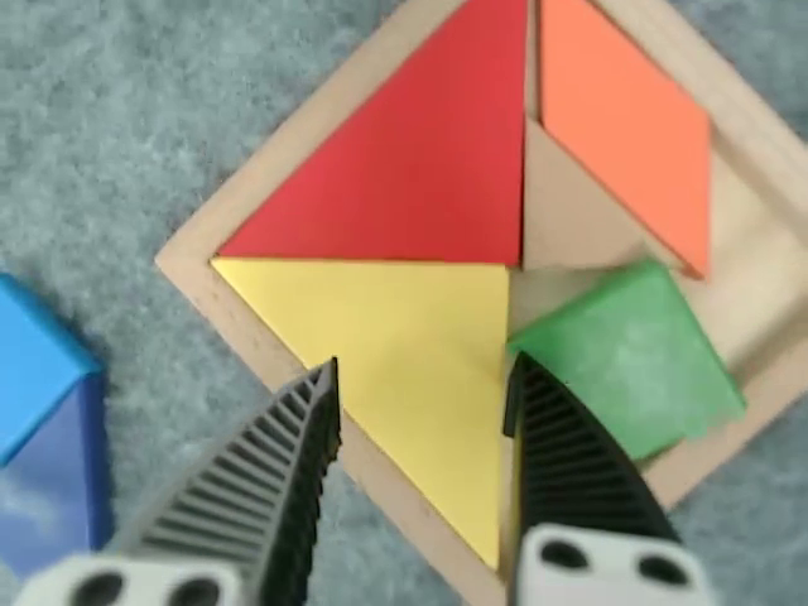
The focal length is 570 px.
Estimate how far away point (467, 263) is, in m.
0.129
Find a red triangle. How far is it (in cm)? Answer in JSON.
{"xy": [417, 166], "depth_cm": 12.9}
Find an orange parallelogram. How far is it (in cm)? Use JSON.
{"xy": [625, 114], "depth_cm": 12.3}
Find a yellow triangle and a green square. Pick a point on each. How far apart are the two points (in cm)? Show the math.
Yellow triangle: pixel (404, 342), depth ≈ 13.1 cm
Green square: pixel (631, 355), depth ≈ 12.3 cm
Difference in the image plane ≈ 4.9 cm
Depth difference = 13.1 - 12.3 = 0.8 cm
Straight-line distance = √(difference in the image plane² + depth difference²) = √(4.9² + 0.8²) = 5.0 cm
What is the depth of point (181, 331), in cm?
14.3
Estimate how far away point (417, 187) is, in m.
0.129
